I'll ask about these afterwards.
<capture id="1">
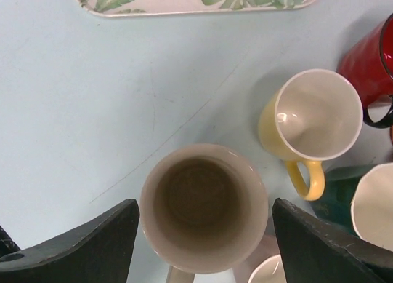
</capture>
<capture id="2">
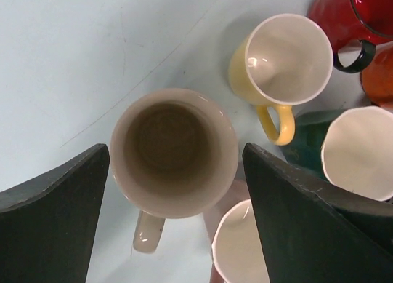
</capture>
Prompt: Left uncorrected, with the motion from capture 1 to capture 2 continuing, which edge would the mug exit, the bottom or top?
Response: top

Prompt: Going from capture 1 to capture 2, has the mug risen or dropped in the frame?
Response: risen

